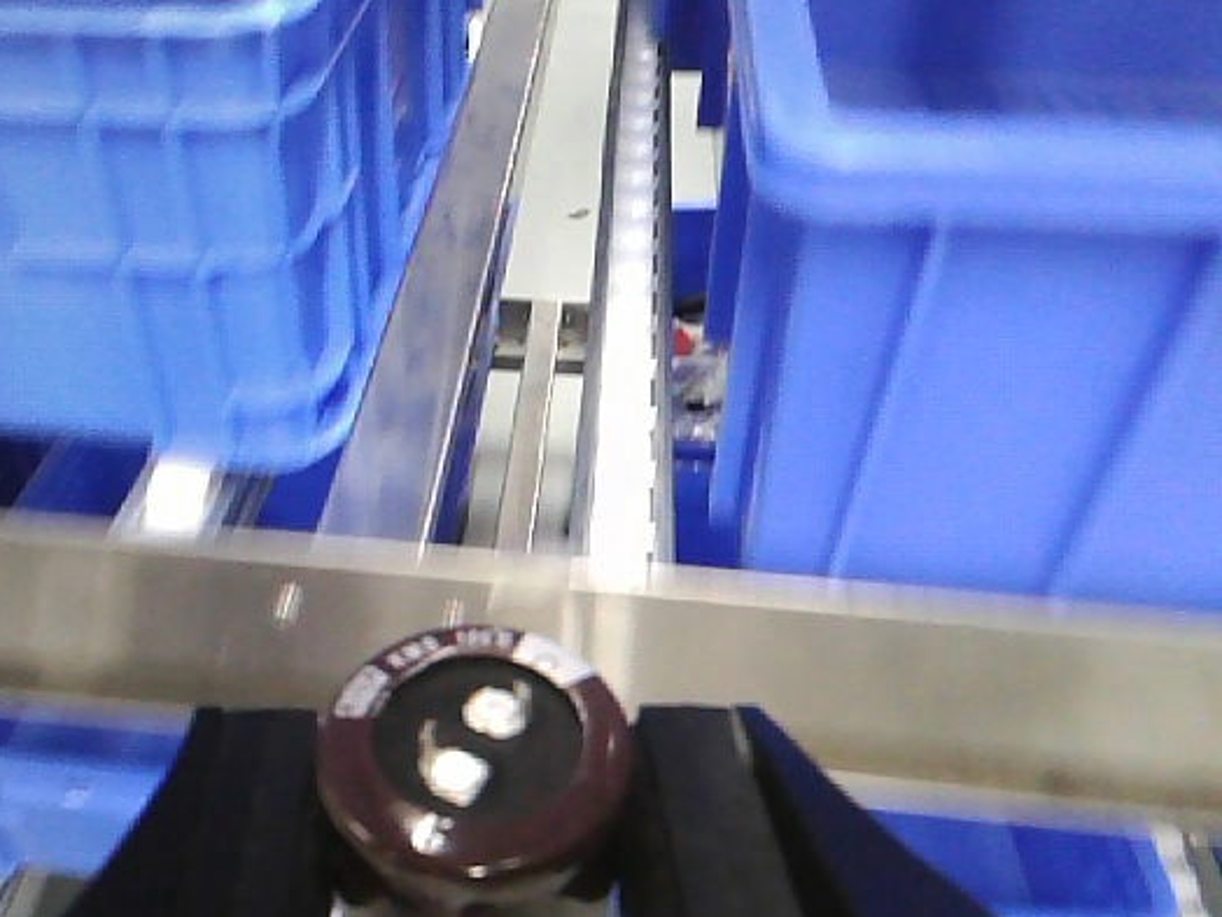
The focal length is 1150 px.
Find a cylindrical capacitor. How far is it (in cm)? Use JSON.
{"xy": [472, 747], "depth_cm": 9.9}
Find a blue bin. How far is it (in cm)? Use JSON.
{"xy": [975, 183], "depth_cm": 28.0}
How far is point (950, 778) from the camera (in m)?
0.392
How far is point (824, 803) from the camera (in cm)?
9.1
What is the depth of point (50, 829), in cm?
81.6
